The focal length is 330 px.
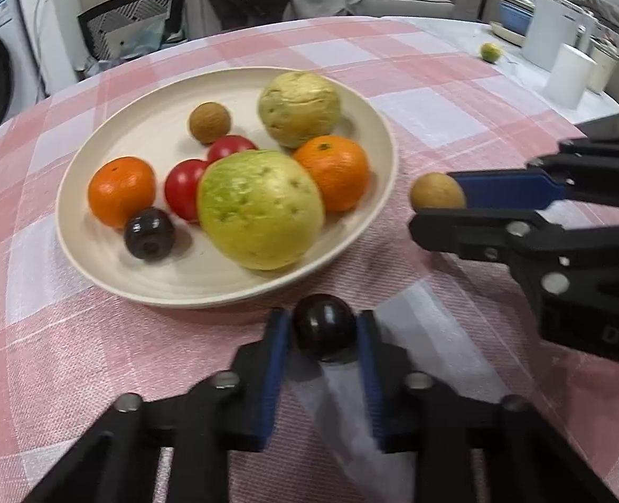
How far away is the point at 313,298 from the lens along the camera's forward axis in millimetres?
122

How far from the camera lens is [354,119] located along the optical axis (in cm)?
19.6

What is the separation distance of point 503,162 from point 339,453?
0.698 feet

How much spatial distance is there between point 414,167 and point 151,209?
0.502 feet

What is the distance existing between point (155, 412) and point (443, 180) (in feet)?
0.436

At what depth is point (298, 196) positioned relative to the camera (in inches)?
4.62

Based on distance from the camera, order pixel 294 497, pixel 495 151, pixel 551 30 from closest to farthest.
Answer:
pixel 294 497, pixel 495 151, pixel 551 30

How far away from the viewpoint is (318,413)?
11.2 cm

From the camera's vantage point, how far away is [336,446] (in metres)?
0.104

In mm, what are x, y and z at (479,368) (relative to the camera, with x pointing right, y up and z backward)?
(72, -51, -119)

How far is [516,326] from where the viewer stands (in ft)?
0.424

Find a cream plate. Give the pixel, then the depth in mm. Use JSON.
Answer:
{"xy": [109, 268], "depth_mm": 135}

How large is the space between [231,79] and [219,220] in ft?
0.533

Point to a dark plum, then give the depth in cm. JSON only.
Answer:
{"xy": [323, 331], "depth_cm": 11.3}

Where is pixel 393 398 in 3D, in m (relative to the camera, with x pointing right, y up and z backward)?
(0.021, -0.038, -0.076)

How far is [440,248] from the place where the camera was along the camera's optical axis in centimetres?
12.4

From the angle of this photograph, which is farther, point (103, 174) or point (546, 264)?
point (103, 174)

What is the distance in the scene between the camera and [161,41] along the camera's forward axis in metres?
1.228

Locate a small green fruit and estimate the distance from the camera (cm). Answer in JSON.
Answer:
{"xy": [490, 53], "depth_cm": 52.4}

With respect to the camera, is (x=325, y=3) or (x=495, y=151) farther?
(x=325, y=3)
